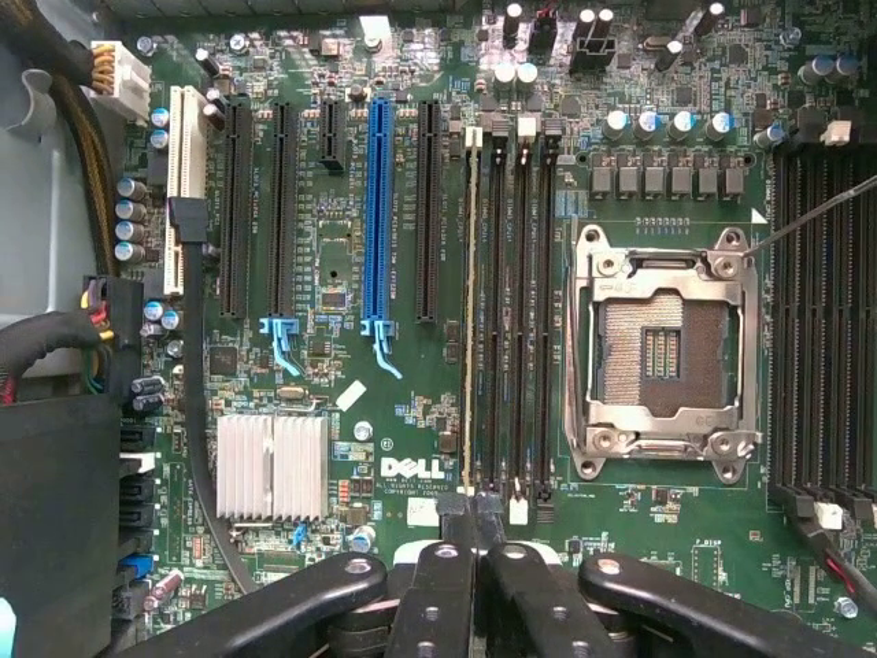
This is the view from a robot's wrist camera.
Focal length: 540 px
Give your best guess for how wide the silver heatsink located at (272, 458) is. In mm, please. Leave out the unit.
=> 45
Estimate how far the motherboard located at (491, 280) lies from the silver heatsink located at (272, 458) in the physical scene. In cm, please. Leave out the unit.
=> 11.5
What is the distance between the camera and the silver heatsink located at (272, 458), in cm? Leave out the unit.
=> 22.0
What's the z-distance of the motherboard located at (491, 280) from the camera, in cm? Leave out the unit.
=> 22.1
